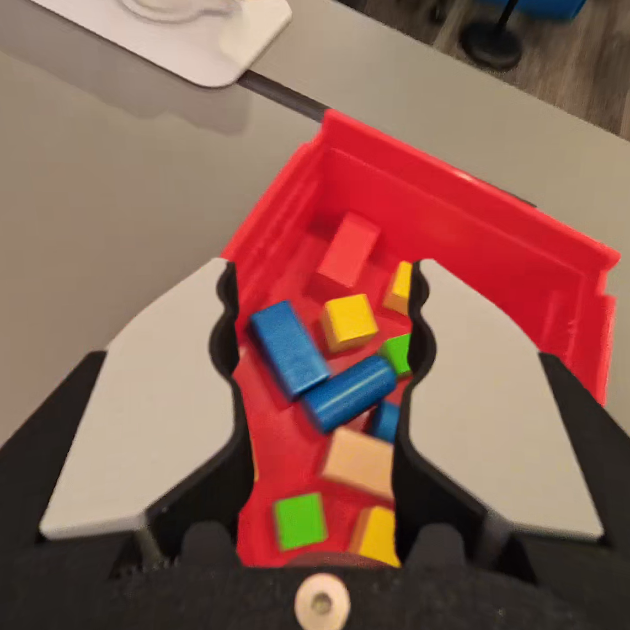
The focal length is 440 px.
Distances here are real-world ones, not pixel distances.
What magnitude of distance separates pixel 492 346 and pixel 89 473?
0.077 m

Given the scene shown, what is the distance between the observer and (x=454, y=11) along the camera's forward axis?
5.398ft

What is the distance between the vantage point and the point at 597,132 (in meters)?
0.483

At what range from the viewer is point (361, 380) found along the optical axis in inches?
11.57

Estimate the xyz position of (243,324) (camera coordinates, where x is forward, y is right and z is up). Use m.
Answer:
(0.308, -0.048, -0.005)

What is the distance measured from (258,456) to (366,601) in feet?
0.835

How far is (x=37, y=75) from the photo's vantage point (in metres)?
0.381

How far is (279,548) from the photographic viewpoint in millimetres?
259

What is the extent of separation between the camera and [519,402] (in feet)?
0.261

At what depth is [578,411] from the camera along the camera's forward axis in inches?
3.05

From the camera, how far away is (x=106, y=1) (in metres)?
0.421

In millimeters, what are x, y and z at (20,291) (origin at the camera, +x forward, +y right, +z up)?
(311, -201, 17)

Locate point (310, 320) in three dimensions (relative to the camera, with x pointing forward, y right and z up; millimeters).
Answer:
(337, -3, -3)

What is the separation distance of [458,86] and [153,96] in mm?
317

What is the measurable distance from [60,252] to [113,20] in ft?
0.819

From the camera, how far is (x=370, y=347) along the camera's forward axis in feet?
1.106
